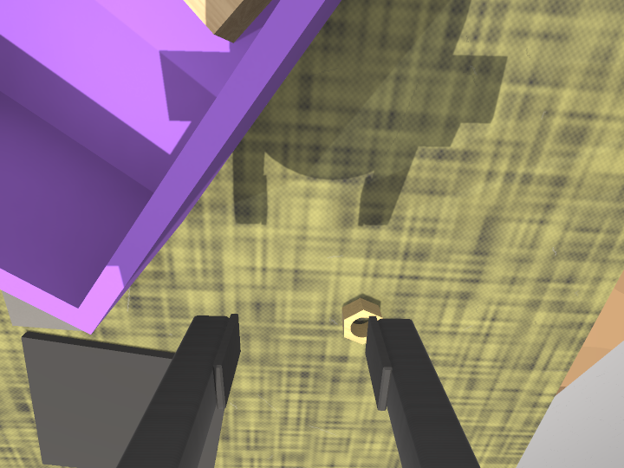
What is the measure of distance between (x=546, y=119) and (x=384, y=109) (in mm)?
68

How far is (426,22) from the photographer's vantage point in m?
0.124

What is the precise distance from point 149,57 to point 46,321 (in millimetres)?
113

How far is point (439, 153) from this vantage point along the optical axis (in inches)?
5.71

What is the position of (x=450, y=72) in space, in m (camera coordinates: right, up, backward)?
(0.054, 0.063, -0.132)

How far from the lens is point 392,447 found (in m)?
0.229

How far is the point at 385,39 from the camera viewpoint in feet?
0.414

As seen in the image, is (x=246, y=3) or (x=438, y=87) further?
(x=438, y=87)

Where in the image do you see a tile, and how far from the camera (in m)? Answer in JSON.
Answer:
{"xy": [94, 399], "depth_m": 0.197}

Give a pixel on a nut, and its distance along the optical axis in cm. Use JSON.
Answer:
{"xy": [357, 312], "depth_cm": 16.8}

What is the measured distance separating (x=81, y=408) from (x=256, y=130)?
0.193 m

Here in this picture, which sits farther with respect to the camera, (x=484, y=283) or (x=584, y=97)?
(x=484, y=283)

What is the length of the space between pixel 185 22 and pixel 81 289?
96 millimetres

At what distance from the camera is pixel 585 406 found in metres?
1.118

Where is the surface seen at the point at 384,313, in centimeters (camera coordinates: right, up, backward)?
(3.9, -4.2, -18.1)

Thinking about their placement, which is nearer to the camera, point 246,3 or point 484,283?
point 246,3

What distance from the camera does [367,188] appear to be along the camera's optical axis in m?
0.151

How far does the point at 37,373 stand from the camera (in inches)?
7.37

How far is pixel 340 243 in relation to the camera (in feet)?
0.532
